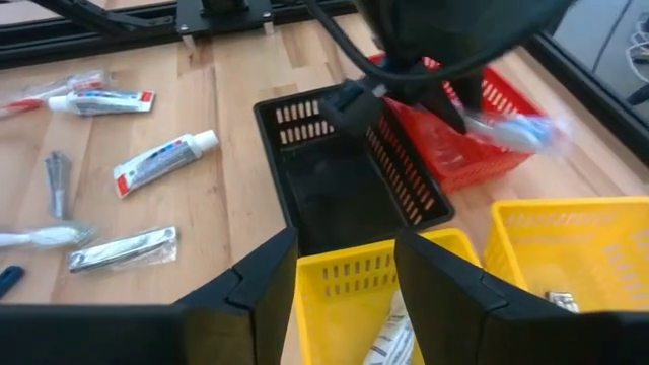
Comparing the spot at column 632, row 88 and the black bin at column 345, row 193, the more distant object is the spot at column 632, row 88.
The spot at column 637, row 217 is at a depth of 225 millimeters.
The distance from the camera to the spot at column 115, row 27 exceeds that to the spot at column 84, row 257 by 157 millimeters.
The spot at column 192, row 37 is at a depth of 423 millimeters.
The distance from the camera to the spot at column 346, row 176 is 304 millimeters.
From where the picture was taken, the spot at column 66, row 111 is about 356 millimeters away.
Taking depth into account, the spot at column 346, row 176 and the spot at column 637, row 217 are 213 millimeters apart.
